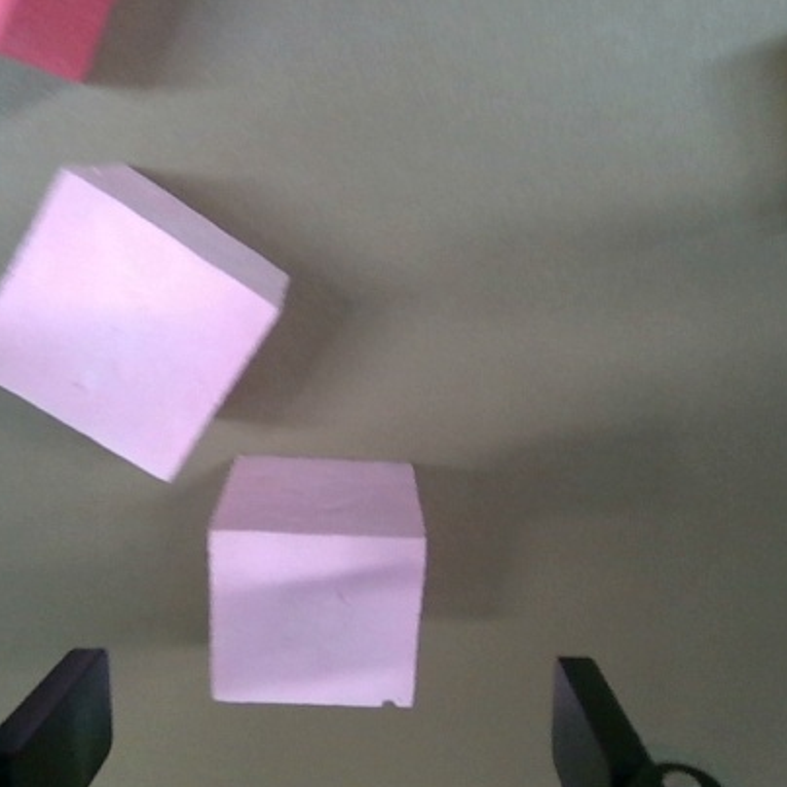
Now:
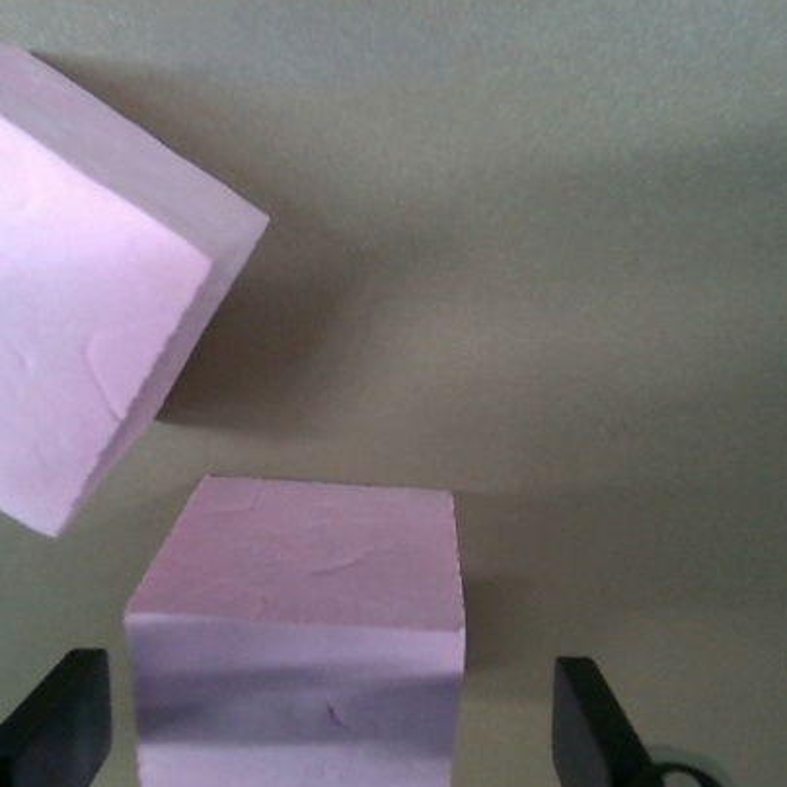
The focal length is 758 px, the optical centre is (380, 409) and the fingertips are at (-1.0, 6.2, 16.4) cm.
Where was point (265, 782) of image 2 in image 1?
[293, 647]
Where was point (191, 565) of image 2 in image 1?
[245, 505]
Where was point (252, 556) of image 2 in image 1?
[283, 500]
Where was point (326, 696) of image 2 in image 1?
[335, 585]
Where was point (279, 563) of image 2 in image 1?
[301, 504]
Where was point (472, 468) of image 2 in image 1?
[424, 446]
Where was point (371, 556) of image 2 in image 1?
[361, 499]
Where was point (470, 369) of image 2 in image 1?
[423, 377]
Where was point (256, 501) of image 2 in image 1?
[279, 470]
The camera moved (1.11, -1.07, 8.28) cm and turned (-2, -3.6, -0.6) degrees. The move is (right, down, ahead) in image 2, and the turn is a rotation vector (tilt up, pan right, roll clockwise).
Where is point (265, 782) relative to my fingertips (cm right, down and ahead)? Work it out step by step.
In image 1: (293, 647)
Lens distortion: small
Corrected for the turn = (293, 647) rotated by (2, 3.6, 0.6) degrees = (339, 616)
Shift in y = 616 - 782 = -166 px
Pixels from centre = 616 - 409 = 207 px
Depth = (focal length * move down - pixels from centre * move ahead) / shift = (758 * (-1.07) - 207 * 8.28) / (-166) = (-811.06 - 1713.96) / (-166) = -2525.02 / (-166) = 15.2 cm
Right of the camera = (x - centre x) * depth / focal length = (265 - 380) * 15.2 / 758 = -2.3 cm
Down from the camera = (y - centre y) * depth / focal length = (782 - 409) * 15.2 / 758 = 7.5 cm
Offset = (right, down, depth) - fingertips = (-2.3, 7.5, 15.2) - (-1.0, 6.2, 16.4) = (-1.3, 1.3, -1.2) cm
Between the fingers? maybe
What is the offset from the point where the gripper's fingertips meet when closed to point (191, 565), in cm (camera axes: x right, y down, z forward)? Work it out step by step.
In image 1: (245, 505)
Lens distortion: small
Corrected for the turn = (245, 505) rotated by (2, 3.6, 0.6) degrees = (293, 476)
Shift in x = 293 - 191 = 102 px
Pixels from centre = 293 - 380 = -87 px
Depth = (focal length * move right - pixels from centre * move ahead) / shift = (758 * 1.11 - (-87) * 8.28) / 102 = (841.38 - (-720.36)) / 102 = 1561.74 / 102 = 15.3 cm
Right of the camera = (x - centre x) * depth / focal length = (191 - 380) * 15.3 / 758 = -3.8 cm
Down from the camera = (y - centre y) * depth / focal length = (565 - 409) * 15.3 / 758 = 3.1 cm
Offset = (right, down, depth) - fingertips = (-3.8, 3.1, 15.3) - (-1.0, 6.2, 16.4) = (-2.8, -3.1, -1.1) cm
Between the fingers? no
